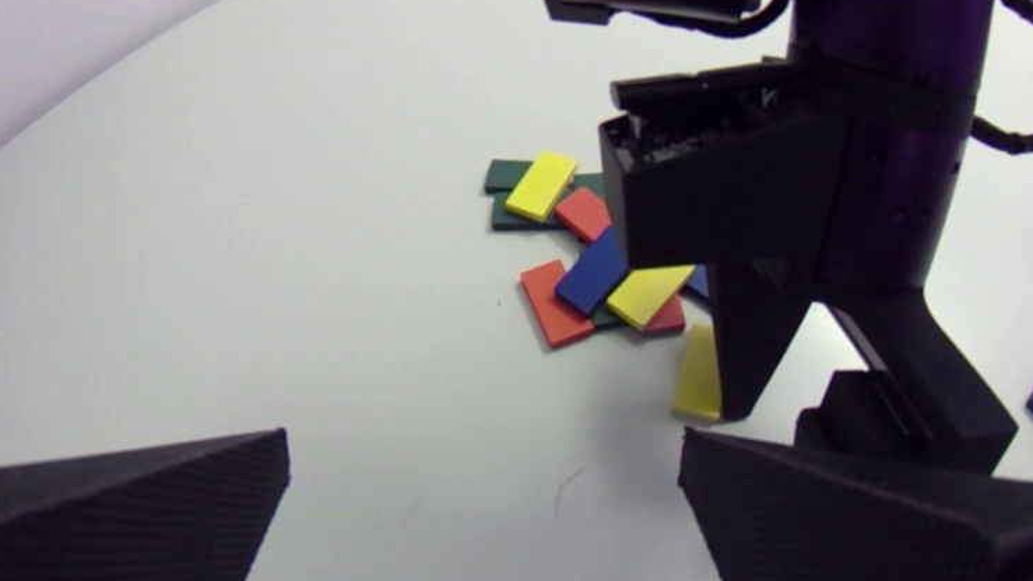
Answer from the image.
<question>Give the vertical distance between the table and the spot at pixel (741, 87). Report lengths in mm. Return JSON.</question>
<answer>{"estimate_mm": 150}</answer>
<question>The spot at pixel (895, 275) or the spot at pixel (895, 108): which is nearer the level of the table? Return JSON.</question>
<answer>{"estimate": "spot at pixel (895, 275)"}</answer>
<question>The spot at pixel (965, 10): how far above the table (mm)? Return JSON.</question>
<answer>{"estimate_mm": 180}</answer>
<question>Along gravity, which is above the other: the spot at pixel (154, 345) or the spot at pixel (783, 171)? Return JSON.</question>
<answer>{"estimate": "spot at pixel (783, 171)"}</answer>
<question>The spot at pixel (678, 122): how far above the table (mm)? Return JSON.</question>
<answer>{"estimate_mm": 144}</answer>
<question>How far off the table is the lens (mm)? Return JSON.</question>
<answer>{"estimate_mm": 255}</answer>
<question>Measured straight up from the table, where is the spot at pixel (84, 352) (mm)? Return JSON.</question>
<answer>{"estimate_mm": 0}</answer>
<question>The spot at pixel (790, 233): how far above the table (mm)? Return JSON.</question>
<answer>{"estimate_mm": 127}</answer>
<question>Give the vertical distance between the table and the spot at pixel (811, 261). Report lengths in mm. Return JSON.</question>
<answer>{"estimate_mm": 119}</answer>
